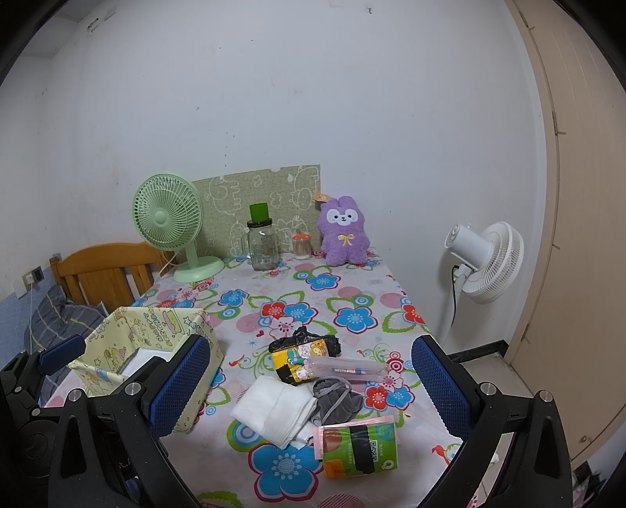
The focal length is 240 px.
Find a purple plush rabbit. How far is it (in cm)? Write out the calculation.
Position in the image: (344, 231)
Endpoints: (322, 236), (364, 228)
Apparent size = √((364 - 322)² + (236 - 228)²) = 43 px
Actual size ≈ 12.4 cm
Depth = focal length × actual size / apparent size = 240 × 12.4 / 43 = 69.2 cm
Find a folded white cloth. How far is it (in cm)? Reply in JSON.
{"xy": [274, 406], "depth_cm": 23.2}
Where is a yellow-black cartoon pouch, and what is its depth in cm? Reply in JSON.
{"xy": [299, 358], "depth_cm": 29.9}
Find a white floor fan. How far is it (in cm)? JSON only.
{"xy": [485, 266], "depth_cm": 60.6}
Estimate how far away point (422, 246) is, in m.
0.804
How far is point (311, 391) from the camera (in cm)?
28.8
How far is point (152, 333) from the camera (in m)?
0.332
